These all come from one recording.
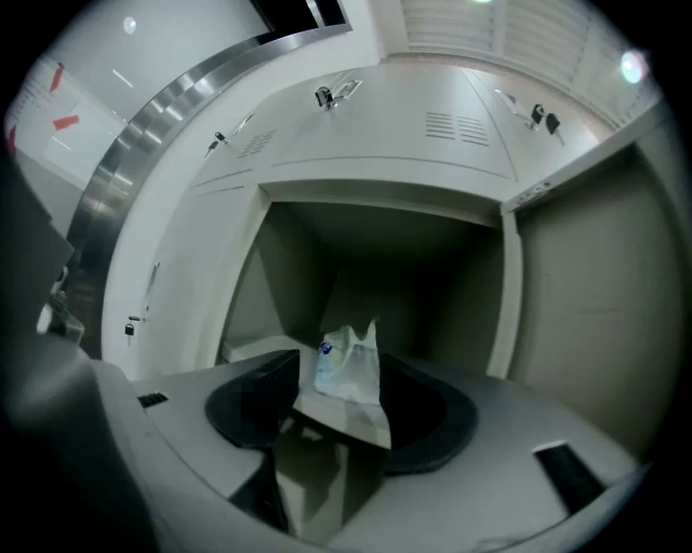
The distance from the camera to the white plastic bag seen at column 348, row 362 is 18 centimeters.
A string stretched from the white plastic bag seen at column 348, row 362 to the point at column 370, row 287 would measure 34 centimeters.
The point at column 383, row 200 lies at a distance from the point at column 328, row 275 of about 36 centimeters.
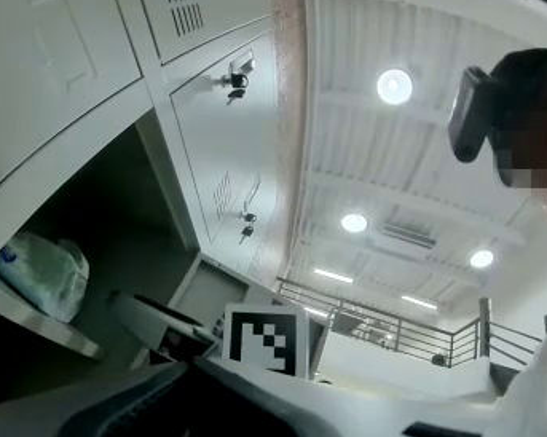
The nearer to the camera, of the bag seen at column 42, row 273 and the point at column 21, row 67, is the point at column 21, row 67.
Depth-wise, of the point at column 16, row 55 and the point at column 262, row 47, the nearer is the point at column 16, row 55.
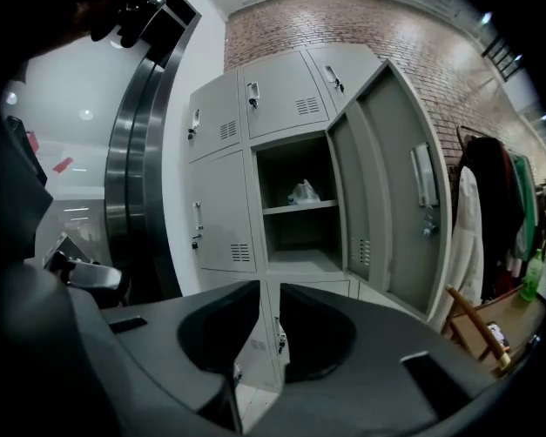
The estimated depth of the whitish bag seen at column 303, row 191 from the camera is 46 centimeters.
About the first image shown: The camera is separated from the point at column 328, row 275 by 48 centimeters.
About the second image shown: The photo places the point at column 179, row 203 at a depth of 30 centimeters.
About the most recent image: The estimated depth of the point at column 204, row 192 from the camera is 47 centimeters.
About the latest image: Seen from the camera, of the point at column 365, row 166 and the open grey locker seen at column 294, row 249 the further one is the open grey locker seen at column 294, row 249.
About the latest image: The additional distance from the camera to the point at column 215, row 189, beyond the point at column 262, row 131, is 7 centimeters.
